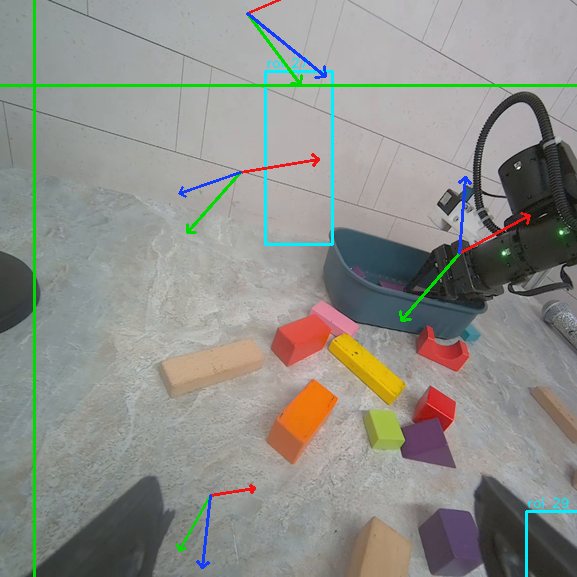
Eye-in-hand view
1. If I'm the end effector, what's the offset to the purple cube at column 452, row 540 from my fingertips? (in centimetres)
9.4 right, 16.4 down, 7.2 forward
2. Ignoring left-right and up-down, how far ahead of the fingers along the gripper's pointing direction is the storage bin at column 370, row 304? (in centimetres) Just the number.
33.8
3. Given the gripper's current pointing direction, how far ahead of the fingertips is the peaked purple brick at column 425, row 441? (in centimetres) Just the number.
16.1
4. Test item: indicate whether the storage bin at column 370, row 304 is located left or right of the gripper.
right
